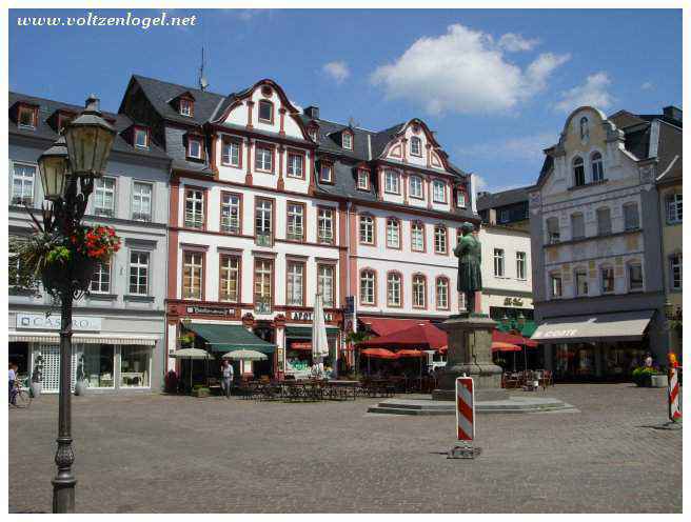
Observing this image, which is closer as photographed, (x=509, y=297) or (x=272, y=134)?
(x=272, y=134)

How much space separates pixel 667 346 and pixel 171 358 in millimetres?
23470

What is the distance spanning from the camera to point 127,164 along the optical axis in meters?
37.1

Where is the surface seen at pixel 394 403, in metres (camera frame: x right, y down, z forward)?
(1.31, 3.81, 22.02)

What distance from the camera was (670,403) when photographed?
16641mm

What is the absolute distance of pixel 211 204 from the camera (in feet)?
129

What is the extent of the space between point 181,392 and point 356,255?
12.5 meters

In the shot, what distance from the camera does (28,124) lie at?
116 ft

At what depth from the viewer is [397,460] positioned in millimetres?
12406

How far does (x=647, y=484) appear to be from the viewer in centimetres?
963

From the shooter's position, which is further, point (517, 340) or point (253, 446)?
point (517, 340)

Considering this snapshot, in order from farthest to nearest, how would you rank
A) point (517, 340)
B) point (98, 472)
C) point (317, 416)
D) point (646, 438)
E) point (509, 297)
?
point (509, 297), point (517, 340), point (317, 416), point (646, 438), point (98, 472)

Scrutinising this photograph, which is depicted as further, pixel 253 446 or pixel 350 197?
pixel 350 197

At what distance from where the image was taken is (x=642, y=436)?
49.2 feet

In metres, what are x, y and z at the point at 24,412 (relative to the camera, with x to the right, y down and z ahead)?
(-9.64, 4.54, 24.78)

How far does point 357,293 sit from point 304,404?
686 inches

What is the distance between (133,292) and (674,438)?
88.7ft

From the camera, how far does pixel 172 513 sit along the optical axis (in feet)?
28.1

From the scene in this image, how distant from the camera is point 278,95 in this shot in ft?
140

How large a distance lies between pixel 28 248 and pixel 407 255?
127ft

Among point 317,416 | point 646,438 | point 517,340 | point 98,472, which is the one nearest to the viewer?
point 98,472

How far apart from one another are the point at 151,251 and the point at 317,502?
97.8 feet

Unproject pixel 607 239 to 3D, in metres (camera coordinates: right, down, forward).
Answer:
(13.80, -1.14, 43.47)
